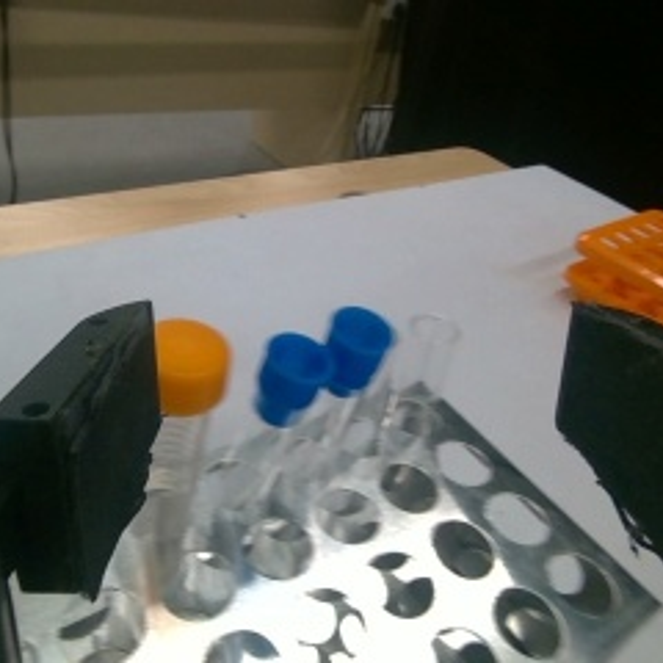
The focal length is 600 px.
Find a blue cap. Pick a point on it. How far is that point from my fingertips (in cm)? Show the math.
Where the fingertips would meet: pixel (348, 371), depth ≈ 11.4 cm
Blue cap: pixel (296, 371), depth ≈ 13.7 cm
Ahead = object depth - fingertip depth = 13.7 - 11.4 = 2.3 cm
Right of the fingertips ≈ -1.0 cm
Down from the fingertips ≈ 0.2 cm
Distance = sqrt(ahead^2 + right^2 + down^2) = sqrt(2.3^2 + (-1.0)^2 + 0.2^2) = 2.5 cm
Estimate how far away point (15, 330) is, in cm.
31.6
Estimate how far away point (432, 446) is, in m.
0.199
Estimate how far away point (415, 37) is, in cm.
142.6
